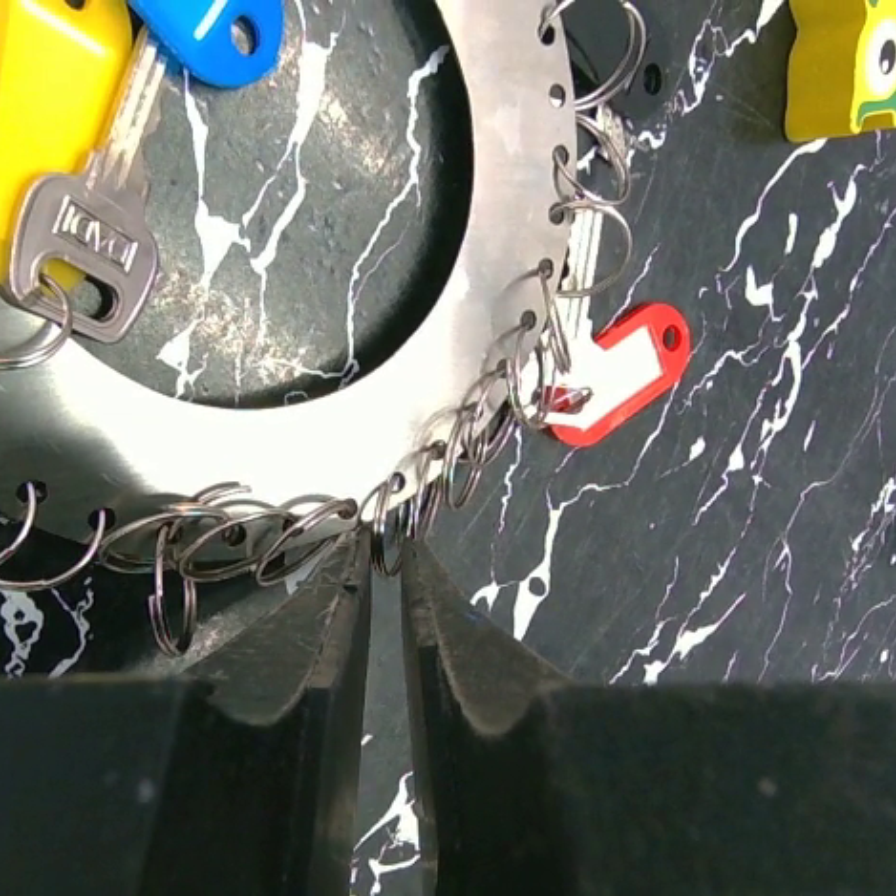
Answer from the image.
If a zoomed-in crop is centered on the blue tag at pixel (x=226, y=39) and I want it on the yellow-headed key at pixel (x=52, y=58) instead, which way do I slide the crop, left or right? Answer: left
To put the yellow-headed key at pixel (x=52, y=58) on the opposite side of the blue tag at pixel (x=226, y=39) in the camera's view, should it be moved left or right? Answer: right
